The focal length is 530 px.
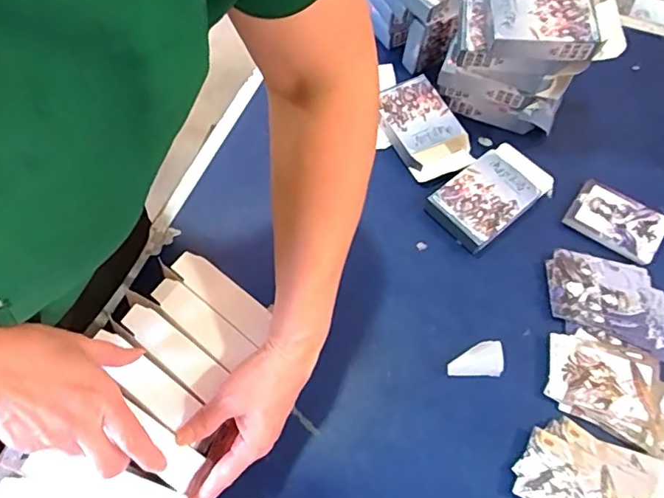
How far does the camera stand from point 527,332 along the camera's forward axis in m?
0.57

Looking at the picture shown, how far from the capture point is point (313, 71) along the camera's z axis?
34.2 centimetres

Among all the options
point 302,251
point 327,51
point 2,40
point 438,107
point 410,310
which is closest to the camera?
point 2,40

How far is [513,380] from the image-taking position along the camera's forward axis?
0.54m

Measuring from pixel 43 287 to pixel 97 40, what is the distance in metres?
0.18

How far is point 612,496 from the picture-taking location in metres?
0.49

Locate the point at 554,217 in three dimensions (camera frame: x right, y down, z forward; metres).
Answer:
(0.248, -0.036, 0.626)

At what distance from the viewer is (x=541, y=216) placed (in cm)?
62.9

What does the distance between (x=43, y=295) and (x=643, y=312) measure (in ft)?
1.82

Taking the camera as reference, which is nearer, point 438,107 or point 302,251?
point 302,251

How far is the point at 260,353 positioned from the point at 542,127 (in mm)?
457

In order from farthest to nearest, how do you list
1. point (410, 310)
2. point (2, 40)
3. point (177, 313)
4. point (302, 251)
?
point (410, 310) > point (177, 313) > point (302, 251) > point (2, 40)

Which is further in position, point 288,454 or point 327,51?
point 288,454

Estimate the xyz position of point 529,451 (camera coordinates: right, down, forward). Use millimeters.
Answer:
(177, 183, 508)

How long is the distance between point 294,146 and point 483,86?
32.7 centimetres

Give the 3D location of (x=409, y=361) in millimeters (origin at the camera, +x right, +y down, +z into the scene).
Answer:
(76, 111, 542)

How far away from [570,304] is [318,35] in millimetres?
405

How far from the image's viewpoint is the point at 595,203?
0.62 metres

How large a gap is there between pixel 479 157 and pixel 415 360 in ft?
0.86

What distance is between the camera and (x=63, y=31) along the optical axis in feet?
0.64

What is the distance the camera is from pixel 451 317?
56.6 centimetres

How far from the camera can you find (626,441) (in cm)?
52.0
